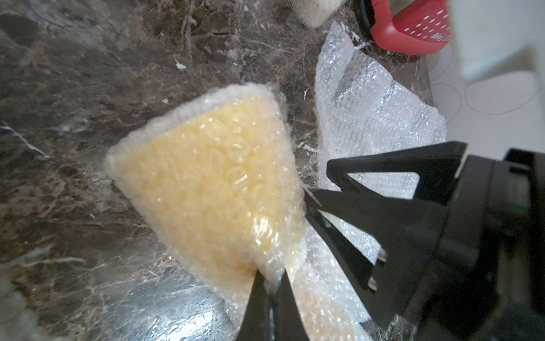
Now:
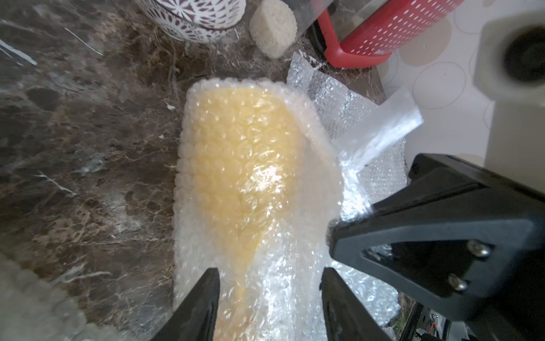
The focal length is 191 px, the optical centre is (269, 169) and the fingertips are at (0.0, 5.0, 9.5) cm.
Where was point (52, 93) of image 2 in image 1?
[30, 23]
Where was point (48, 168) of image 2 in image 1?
[15, 119]
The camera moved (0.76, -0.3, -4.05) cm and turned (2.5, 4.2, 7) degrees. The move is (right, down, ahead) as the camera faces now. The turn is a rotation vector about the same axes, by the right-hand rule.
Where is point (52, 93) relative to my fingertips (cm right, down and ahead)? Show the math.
In image 1: (30, 23)
Lens distortion: small
With the camera's turn undone = (30, 23) rotated by (-2.5, -4.2, -7) degrees = (-19, 54)
Parallax in x = -19 - 52 = -71 px
Pixels from centre = -19 - 269 = -288 px
Depth = (focal length * move right - pixels from centre * move ahead) / parallax = (191 * 0.76 - (-288) * (-4.05)) / (-71) = (145.16 - 1166.4) / (-71) = -1021.24 / (-71) = 14.4 cm
Right of the camera ≈ -16.4 cm
Down from the camera ≈ -5.5 cm
Offset = (right, down, depth) - fingertips = (-16.4, -5.5, 14.4) - (0.0, 5.0, 9.5) = (-16.4, -10.5, 4.9) cm
Between the fingers? no
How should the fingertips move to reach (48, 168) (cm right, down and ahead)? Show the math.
In image 1: (15, 119)
Lens distortion: small
With the camera's turn undone = (15, 119) rotated by (-2.5, -4.2, -7) degrees = (-30, 158)
Parallax in x = -30 - 48 = -78 px
Pixels from centre = -30 - 269 = -299 px
Depth = (focal length * move right - pixels from centre * move ahead) / parallax = (191 * 0.76 - (-299) * (-4.05)) / (-78) = (145.16 - 1210.95) / (-78) = -1065.79 / (-78) = 13.7 cm
Right of the camera = (x - centre x) * depth / focal length = (48 - 269) * 13.7 / 191 = -15.9 cm
Down from the camera = (y - centre y) * depth / focal length = (168 - 169) * 13.7 / 191 = -0.1 cm
Offset = (right, down, depth) - fingertips = (-15.9, -0.1, 13.7) - (0.0, 5.0, 9.5) = (-15.9, -5.1, 4.2) cm
Between the fingers? no
